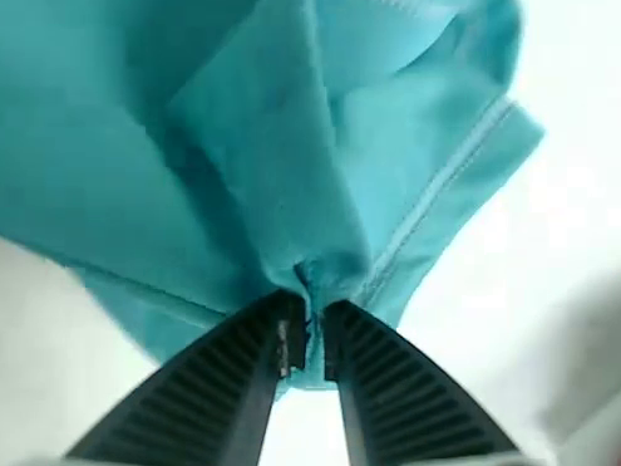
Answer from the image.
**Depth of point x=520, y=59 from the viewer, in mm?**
around 171 mm

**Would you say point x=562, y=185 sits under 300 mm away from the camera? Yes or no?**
yes

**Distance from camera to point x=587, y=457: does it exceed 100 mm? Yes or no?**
yes

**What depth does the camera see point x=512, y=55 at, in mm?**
around 168 mm

